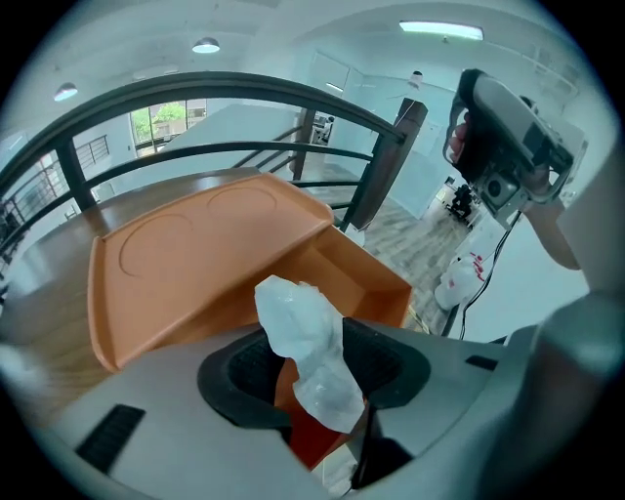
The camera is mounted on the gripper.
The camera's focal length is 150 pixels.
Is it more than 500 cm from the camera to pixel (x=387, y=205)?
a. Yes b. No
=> b. No
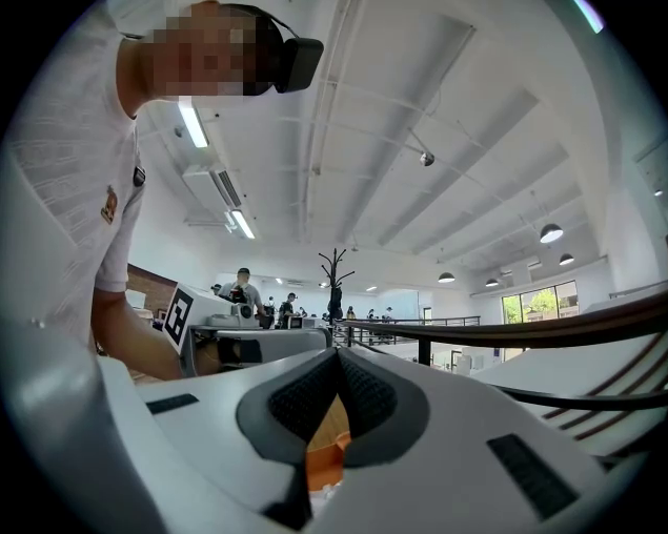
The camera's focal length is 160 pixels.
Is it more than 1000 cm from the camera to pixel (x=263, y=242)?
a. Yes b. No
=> b. No
